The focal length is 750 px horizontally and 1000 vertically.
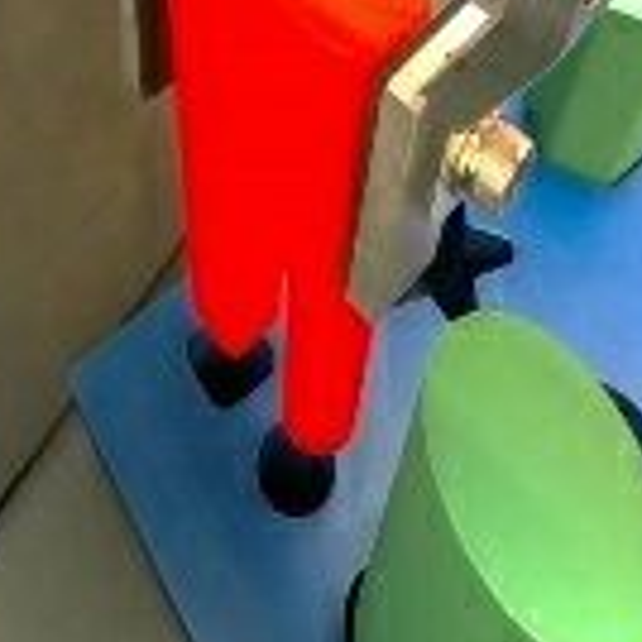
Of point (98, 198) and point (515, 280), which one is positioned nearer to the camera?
point (515, 280)

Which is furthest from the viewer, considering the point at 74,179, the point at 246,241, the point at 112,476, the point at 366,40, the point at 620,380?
the point at 74,179

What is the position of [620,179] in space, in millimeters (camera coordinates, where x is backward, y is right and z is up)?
(-260, 97, 35)

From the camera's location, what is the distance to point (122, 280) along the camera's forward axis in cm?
27.4

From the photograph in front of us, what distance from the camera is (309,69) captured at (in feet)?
0.397

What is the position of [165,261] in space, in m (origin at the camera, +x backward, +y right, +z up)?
(-0.287, -0.061, 0.017)

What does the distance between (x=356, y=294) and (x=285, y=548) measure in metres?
0.084

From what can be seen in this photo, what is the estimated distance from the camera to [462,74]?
11.0cm

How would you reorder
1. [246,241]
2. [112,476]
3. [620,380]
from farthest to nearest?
[620,380] > [112,476] > [246,241]

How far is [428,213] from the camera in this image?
0.125 metres

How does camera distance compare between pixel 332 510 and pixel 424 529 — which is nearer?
pixel 424 529

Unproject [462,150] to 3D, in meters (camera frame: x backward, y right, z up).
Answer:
(-0.116, 0.021, 0.019)

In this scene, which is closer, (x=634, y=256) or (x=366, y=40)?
(x=366, y=40)

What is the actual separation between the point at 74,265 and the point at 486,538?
194mm

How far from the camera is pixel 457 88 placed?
0.111 m

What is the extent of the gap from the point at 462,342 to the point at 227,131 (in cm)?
5.7

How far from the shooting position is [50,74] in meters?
0.252

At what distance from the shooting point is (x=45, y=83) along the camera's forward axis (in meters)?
0.251

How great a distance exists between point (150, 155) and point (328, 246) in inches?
6.24

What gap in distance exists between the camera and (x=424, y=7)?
0.119 metres

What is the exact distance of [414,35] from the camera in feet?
0.383

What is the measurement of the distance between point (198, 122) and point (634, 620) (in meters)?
0.101
